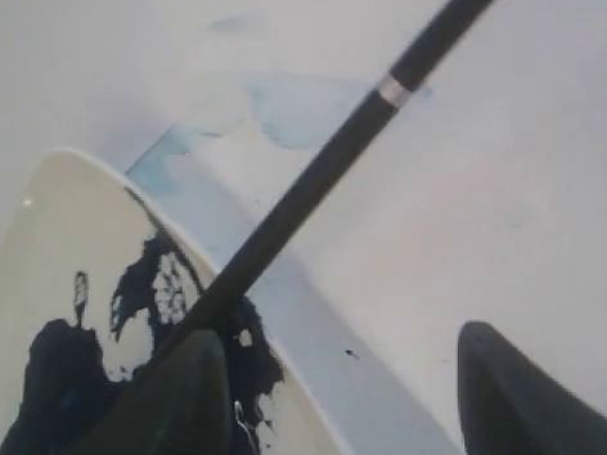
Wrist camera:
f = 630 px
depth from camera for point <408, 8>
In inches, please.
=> 8.1
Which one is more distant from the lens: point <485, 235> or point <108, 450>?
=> point <485, 235>
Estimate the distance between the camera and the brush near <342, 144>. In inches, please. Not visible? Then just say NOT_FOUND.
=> 8.7
